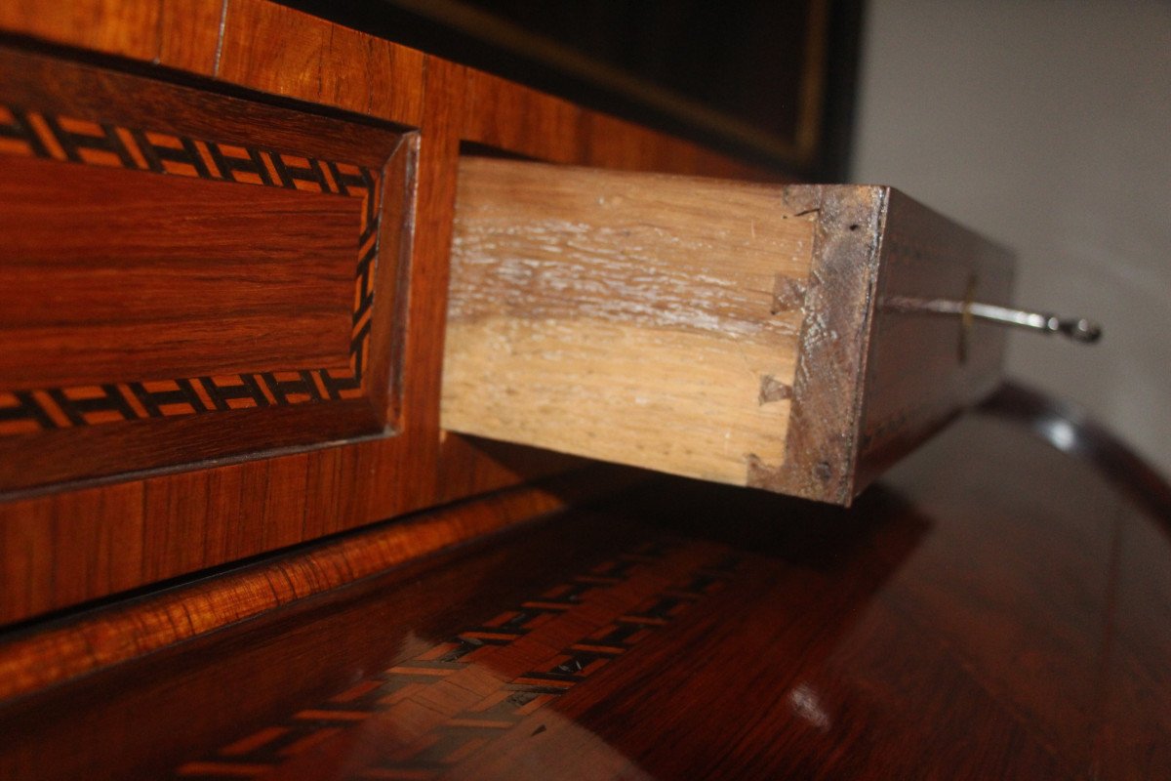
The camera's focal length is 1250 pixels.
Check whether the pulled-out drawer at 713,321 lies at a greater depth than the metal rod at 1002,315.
Nope.
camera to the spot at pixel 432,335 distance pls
That's 11.6 inches.
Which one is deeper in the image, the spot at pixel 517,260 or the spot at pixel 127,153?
The spot at pixel 517,260 is the more distant one.
